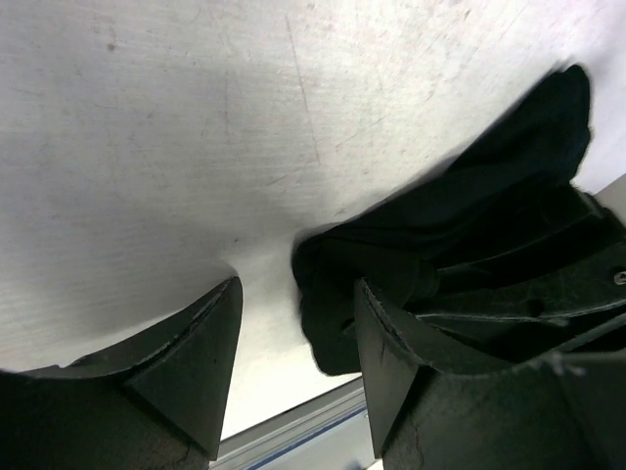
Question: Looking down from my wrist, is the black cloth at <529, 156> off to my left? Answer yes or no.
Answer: no

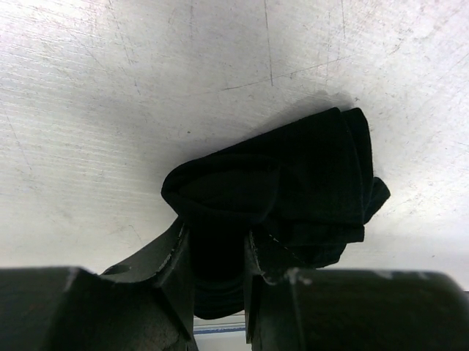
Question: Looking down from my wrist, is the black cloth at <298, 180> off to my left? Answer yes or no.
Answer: no

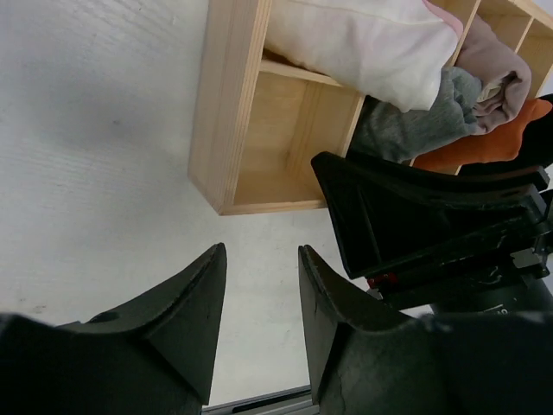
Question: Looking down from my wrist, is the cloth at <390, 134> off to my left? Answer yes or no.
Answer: no

